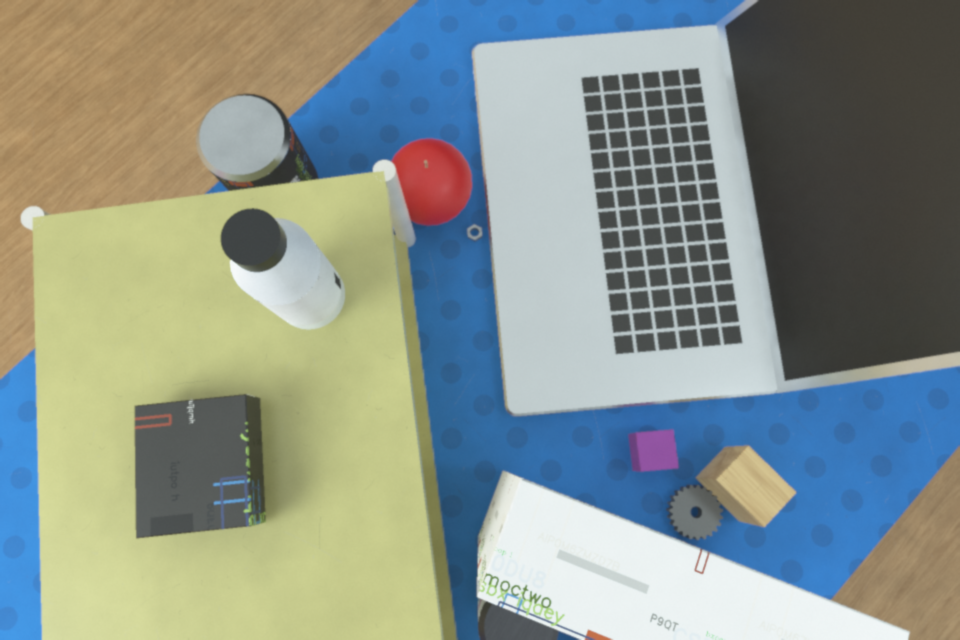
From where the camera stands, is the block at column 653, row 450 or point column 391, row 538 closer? point column 391, row 538
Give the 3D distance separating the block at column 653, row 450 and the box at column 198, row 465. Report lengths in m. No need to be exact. 0.35 metres
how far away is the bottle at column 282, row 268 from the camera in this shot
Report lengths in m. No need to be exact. 0.38 metres
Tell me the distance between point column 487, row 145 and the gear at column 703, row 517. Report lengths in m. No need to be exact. 0.38 metres
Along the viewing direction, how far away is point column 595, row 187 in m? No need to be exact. 0.65 metres
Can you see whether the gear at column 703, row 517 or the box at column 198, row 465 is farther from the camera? the gear
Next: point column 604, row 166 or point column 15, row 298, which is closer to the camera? point column 604, row 166
